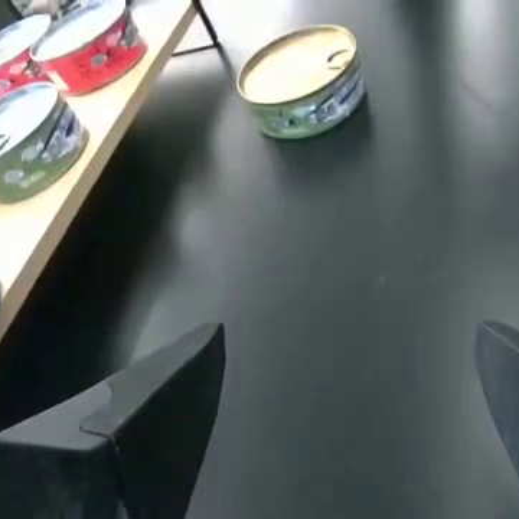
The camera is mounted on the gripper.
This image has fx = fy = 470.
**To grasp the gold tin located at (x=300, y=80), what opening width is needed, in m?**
0.077 metres

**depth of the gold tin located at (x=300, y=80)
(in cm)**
30.5 centimetres

